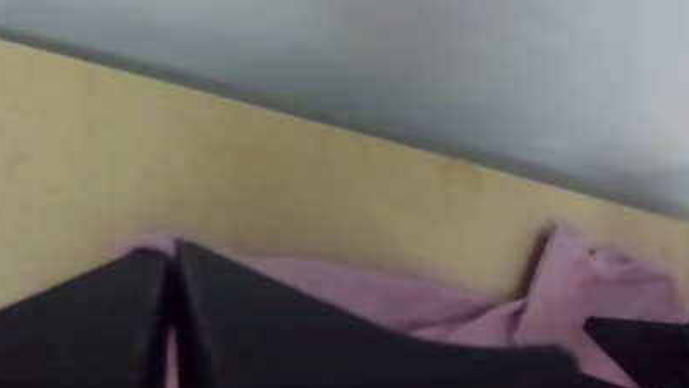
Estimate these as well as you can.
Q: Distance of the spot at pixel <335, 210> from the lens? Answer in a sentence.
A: The spot at pixel <335, 210> lies at roughly 36.1cm from the camera.
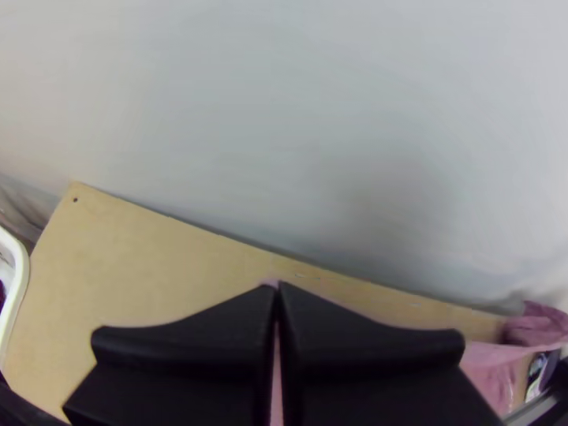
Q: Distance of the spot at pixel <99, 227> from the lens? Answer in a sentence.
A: The spot at pixel <99, 227> lies at roughly 28.5cm from the camera.
